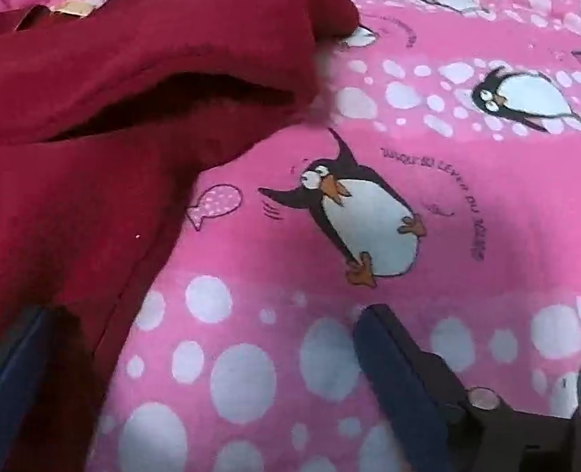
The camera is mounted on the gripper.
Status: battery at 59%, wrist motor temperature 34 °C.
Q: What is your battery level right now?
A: My battery is at 59%.
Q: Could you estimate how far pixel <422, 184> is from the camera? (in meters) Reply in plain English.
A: Its depth is about 0.146 m.
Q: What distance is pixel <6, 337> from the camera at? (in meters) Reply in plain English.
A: It's 0.081 m away.
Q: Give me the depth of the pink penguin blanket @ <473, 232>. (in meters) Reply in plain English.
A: I'd estimate 0.132 m.
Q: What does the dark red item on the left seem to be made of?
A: Soft fabric
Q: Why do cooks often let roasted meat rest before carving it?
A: Resting helps the meat hold on to its juices when it is cut.
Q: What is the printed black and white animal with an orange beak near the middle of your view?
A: A cartoon penguin
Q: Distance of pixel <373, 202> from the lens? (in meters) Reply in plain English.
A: Pixel <373, 202> sits about 0.141 m away.
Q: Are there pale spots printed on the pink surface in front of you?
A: Yes, the pink surface has many pale spots on it.
